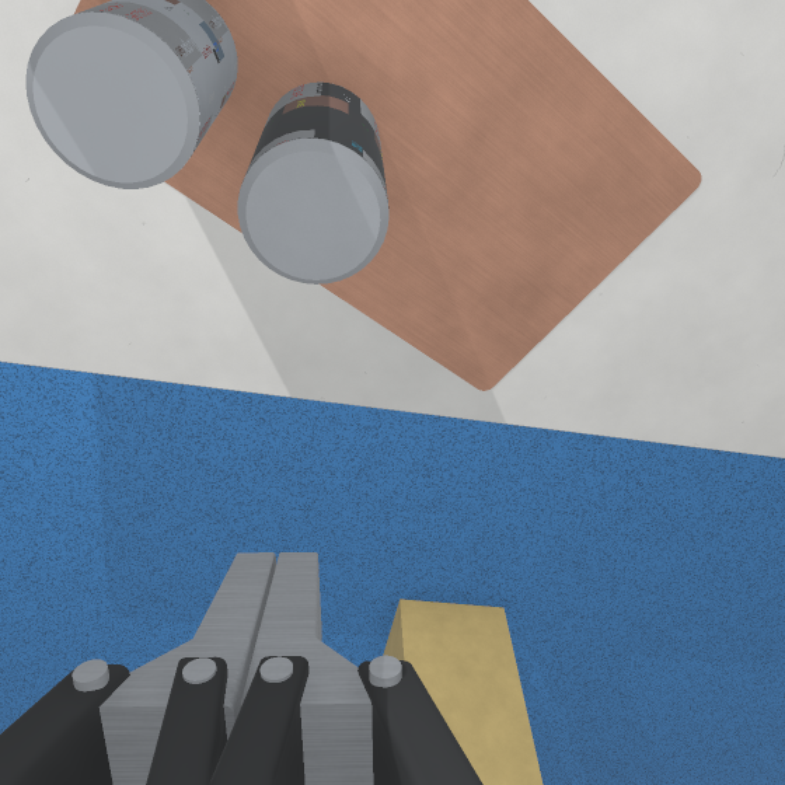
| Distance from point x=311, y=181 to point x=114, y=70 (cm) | 8.4 |
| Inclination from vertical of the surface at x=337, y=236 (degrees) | 90 |
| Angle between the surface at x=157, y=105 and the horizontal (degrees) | 0 |
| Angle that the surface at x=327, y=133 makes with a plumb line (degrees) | 1 |
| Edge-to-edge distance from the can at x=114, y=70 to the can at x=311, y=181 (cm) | 2.2 |
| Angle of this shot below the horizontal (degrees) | 55 |
